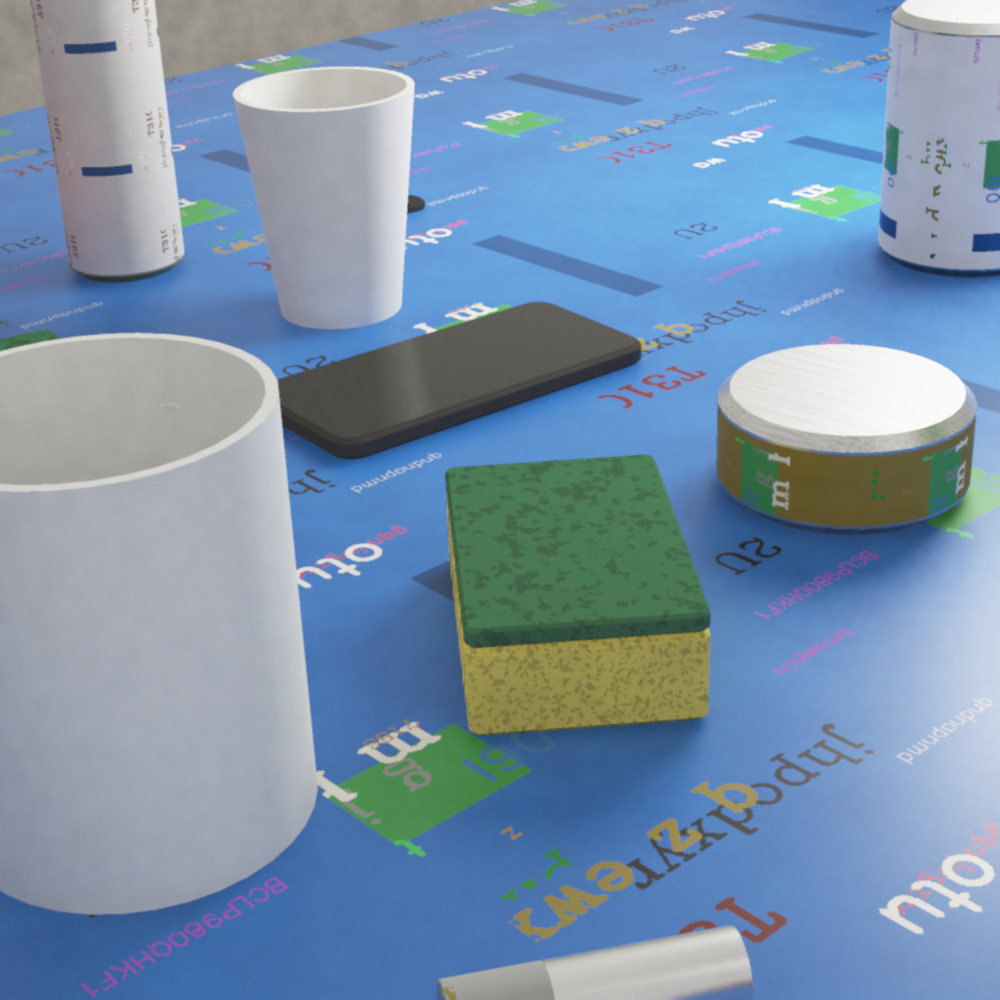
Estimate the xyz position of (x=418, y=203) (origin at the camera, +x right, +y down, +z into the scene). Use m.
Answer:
(-0.041, -0.149, 0.910)

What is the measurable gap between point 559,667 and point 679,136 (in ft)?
1.96

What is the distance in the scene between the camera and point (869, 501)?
0.57 metres

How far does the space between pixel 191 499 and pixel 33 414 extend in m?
0.09

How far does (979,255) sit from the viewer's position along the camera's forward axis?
78.5 cm

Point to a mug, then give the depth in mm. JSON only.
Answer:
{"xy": [146, 624], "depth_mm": 397}

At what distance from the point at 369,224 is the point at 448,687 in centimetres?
28.9

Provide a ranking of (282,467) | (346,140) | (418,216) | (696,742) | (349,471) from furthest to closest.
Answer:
(418,216) > (346,140) > (349,471) > (696,742) > (282,467)

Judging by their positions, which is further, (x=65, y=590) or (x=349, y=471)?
(x=349, y=471)

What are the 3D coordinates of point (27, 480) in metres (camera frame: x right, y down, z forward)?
(-0.121, -0.005, 0.464)

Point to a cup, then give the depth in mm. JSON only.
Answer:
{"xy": [331, 188], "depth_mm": 731}

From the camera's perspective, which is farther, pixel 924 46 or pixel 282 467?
pixel 924 46

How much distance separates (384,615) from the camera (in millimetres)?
549

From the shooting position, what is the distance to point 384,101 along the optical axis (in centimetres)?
72.3

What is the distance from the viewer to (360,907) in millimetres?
427

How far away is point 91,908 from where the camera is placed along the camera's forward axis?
42.7cm

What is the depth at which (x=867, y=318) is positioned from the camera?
755 millimetres

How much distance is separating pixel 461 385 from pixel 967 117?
0.25m

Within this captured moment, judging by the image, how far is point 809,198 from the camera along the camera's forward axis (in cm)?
90.4
